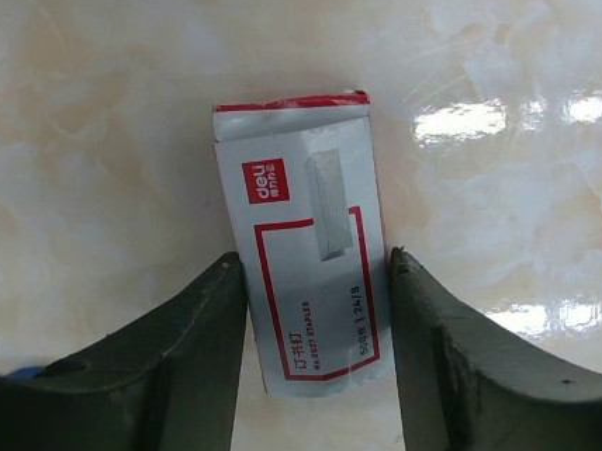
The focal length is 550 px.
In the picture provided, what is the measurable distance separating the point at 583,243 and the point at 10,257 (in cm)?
15.9

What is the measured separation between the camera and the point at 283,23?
0.133 meters

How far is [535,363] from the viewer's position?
0.248ft

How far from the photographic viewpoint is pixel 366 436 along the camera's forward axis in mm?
170

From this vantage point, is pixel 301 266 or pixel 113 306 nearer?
pixel 301 266

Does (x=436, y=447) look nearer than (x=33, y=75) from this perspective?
Yes

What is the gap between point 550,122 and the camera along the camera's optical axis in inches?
5.47

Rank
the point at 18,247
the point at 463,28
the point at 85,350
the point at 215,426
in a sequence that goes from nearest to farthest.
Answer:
the point at 85,350
the point at 215,426
the point at 463,28
the point at 18,247

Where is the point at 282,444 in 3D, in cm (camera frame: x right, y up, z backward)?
(-0.6, -6.7, -17.2)

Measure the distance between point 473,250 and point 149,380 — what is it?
4.11 inches

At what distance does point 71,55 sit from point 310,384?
0.339 ft

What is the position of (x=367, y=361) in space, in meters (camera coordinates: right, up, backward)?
(0.017, -0.035, -0.143)

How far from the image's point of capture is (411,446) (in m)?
0.113

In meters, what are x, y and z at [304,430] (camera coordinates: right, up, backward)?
(0.001, -0.062, -0.170)

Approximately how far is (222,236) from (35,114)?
0.058m

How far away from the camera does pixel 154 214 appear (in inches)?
5.90

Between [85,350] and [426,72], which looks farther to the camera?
[426,72]

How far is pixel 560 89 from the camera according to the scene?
0.446 feet

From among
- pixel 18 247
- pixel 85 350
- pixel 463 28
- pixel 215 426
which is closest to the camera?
pixel 85 350

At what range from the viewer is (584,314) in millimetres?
155

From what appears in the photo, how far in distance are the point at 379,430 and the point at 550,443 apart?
0.416 feet

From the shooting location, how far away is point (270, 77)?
0.138 meters

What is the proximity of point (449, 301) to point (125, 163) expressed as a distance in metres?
0.090
